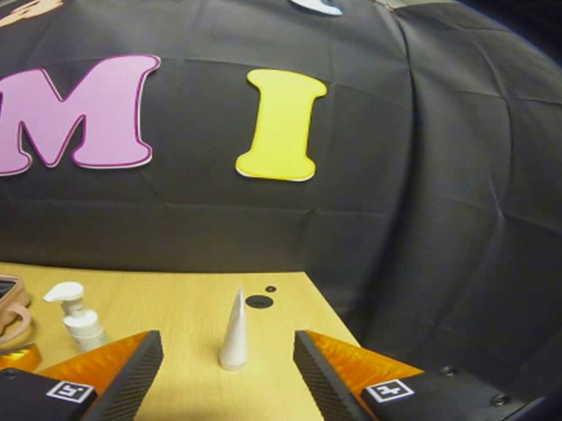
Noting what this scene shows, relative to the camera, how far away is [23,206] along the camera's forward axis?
33.2 cm

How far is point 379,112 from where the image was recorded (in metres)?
0.504

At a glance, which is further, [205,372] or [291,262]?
[291,262]

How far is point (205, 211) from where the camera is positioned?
48.1 cm

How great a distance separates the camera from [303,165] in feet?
1.641

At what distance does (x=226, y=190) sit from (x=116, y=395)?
0.440 metres

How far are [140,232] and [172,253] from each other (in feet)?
0.276

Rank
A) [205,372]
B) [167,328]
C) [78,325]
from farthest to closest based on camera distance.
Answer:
1. [167,328]
2. [205,372]
3. [78,325]

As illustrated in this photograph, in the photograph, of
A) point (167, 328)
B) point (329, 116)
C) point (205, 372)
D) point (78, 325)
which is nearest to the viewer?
point (78, 325)

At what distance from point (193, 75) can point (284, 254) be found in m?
0.455

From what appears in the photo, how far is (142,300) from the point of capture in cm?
38.9

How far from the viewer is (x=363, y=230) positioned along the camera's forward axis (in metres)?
0.617

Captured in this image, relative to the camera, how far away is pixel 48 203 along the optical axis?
35.7 centimetres

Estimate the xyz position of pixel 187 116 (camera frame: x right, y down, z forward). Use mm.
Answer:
(-145, -188, 395)

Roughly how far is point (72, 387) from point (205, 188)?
1.436ft

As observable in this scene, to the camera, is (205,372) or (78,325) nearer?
(78,325)

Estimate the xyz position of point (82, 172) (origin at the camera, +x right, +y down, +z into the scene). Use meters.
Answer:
(-0.346, -0.095, 0.365)

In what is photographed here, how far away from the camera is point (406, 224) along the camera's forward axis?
2.021 feet

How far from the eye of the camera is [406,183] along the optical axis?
60.1 cm

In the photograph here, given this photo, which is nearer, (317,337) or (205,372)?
(317,337)

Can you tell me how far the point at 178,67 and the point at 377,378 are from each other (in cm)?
49.4

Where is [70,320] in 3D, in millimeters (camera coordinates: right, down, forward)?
(-229, 132, 191)

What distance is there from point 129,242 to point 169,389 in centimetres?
34.6
